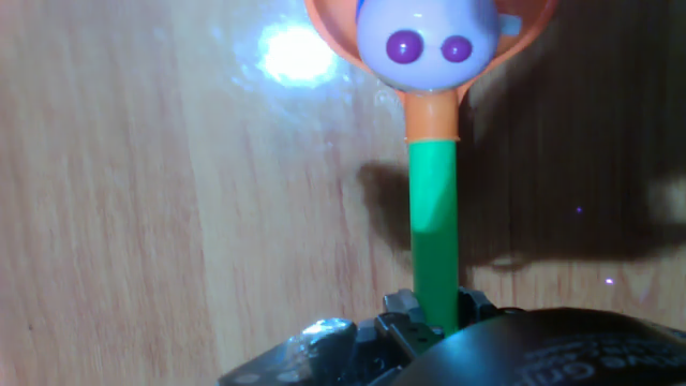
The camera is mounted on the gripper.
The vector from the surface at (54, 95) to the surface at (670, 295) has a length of 34.2cm.
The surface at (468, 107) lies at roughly 24.0cm from the camera.
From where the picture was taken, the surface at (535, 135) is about 24.0cm away.
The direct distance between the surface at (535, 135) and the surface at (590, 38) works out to 5.0cm.
